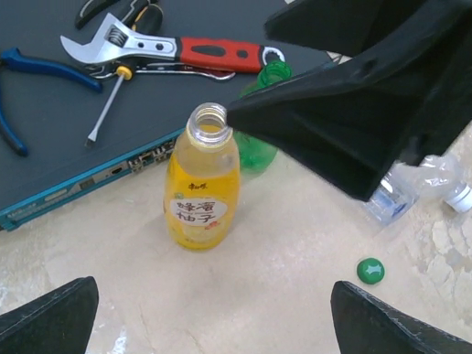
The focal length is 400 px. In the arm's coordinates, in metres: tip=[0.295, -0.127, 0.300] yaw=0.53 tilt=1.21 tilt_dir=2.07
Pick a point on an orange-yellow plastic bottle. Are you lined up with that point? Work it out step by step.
Orange-yellow plastic bottle: at (202, 176)
Where the gripper would land if lowered straight down: (196, 343)
Offset right in the image ~ -0.004 m
Offset up in the image ~ 0.109 m
Image right, in the arm's axes = (cos(yaw), sin(yaw)) = (cos(0.53), sin(0.53)) = (0.863, 0.506)
Image up, in the arm's axes = (-sin(yaw), cos(yaw)) = (-0.506, 0.863)
Move = offset right * image right + offset up * image up = -0.004 * (0.863, 0.506) + 0.109 * (-0.506, 0.863) = (-0.059, 0.092) m
Target = tip + move = (0.295, -0.127) + (-0.059, 0.092) = (0.236, -0.035) m
Length of the move = sqrt((-0.059)**2 + 0.092**2) = 0.109 m
Lined up (within 0.02 m)? 0.109 >= 0.02, so no
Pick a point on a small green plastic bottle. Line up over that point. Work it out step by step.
Small green plastic bottle: at (251, 157)
Where the gripper would land if lowered straight down: (196, 343)
Offset right in the image ~ 0.054 m
Offset up in the image ~ 0.203 m
Image right, in the arm's axes = (cos(yaw), sin(yaw)) = (cos(0.53), sin(0.53)) = (0.863, 0.506)
Image up, in the arm's axes = (-sin(yaw), cos(yaw)) = (-0.506, 0.863)
Move = offset right * image right + offset up * image up = 0.054 * (0.863, 0.506) + 0.203 * (-0.506, 0.863) = (-0.056, 0.203) m
Target = tip + move = (0.295, -0.127) + (-0.056, 0.203) = (0.239, 0.076) m
Length of the move = sqrt((-0.056)**2 + 0.203**2) = 0.211 m
Already lined up (within 0.02 m)? 0.211 >= 0.02, so no
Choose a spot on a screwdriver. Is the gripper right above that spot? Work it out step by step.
Screwdriver: at (148, 22)
Where the gripper would land if lowered straight down: (196, 343)
Offset right in the image ~ -0.072 m
Offset up in the image ~ 0.354 m
Image right, in the arm's axes = (cos(yaw), sin(yaw)) = (cos(0.53), sin(0.53)) = (0.863, 0.506)
Image up, in the arm's axes = (-sin(yaw), cos(yaw)) = (-0.506, 0.863)
Move = offset right * image right + offset up * image up = -0.072 * (0.863, 0.506) + 0.354 * (-0.506, 0.863) = (-0.241, 0.269) m
Target = tip + move = (0.295, -0.127) + (-0.241, 0.269) = (0.054, 0.142) m
Length of the move = sqrt((-0.241)**2 + 0.269**2) = 0.361 m
Lined up (within 0.02 m)? 0.361 >= 0.02, so no
